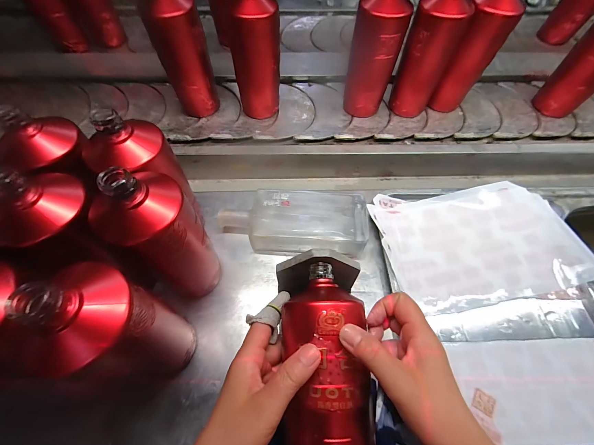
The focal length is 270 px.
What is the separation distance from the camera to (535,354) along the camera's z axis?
13.66 inches

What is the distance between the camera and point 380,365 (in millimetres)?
201

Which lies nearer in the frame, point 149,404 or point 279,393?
point 279,393

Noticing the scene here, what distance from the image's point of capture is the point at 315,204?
16.49 inches

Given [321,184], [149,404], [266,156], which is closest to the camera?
[149,404]

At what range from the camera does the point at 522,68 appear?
0.627 meters

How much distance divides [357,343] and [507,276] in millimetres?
328

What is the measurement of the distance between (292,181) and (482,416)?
1.454 ft

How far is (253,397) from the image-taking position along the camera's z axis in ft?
0.672

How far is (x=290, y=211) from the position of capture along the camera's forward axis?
0.412 metres

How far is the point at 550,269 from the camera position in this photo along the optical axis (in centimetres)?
40.9

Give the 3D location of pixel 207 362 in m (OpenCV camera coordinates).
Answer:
(-0.114, 0.178, 0.341)

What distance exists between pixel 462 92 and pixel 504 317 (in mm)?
418

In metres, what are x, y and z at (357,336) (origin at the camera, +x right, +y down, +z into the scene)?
(0.049, 0.091, 0.215)

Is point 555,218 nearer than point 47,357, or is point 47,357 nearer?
point 47,357

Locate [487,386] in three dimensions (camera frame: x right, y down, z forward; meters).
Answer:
(0.234, 0.201, 0.329)

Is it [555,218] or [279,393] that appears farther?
[555,218]

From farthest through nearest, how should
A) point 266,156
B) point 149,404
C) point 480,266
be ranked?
point 266,156 > point 480,266 > point 149,404

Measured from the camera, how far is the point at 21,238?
0.231 metres

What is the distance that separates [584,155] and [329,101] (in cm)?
48.8

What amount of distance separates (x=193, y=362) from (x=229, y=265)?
0.137m

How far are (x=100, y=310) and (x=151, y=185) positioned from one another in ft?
0.437

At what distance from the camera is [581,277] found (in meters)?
0.386
